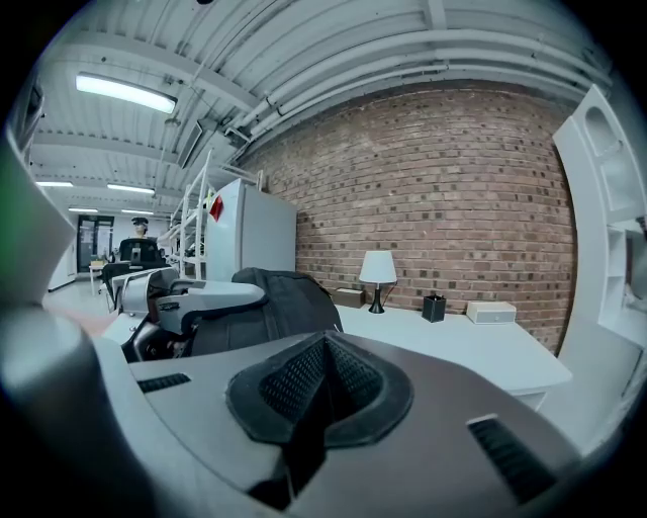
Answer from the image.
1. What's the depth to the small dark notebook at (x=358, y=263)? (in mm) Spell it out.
No small dark notebook in this image
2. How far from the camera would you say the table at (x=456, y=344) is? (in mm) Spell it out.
Four hundred thirty-seven millimetres
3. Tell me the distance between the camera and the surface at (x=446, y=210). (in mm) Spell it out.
Seven hundred fifty-one millimetres
